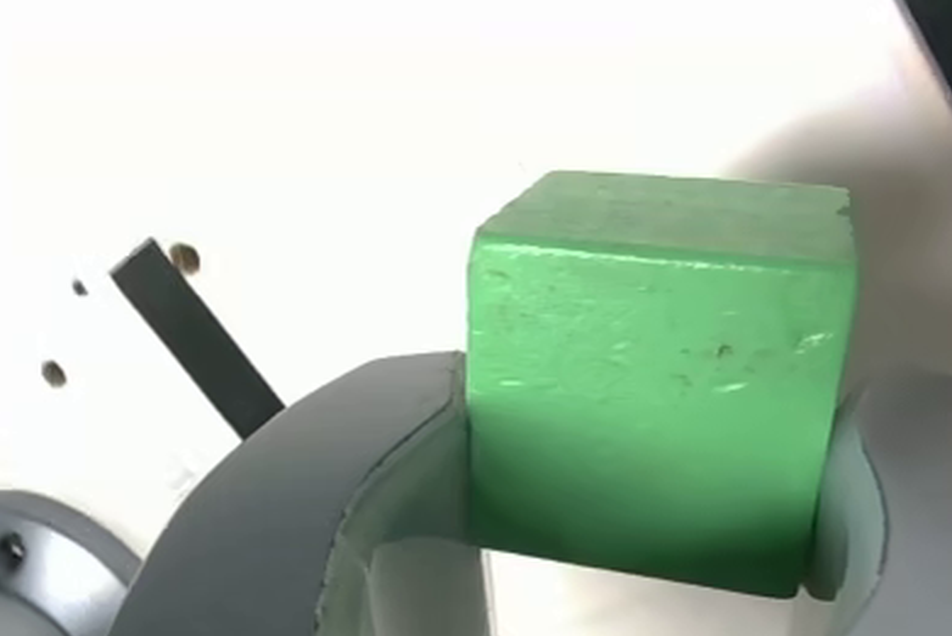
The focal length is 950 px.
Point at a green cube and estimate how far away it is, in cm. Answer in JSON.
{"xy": [661, 381], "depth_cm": 9.6}
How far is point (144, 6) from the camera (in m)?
0.220
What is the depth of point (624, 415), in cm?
9.9
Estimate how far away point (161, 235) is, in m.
0.247
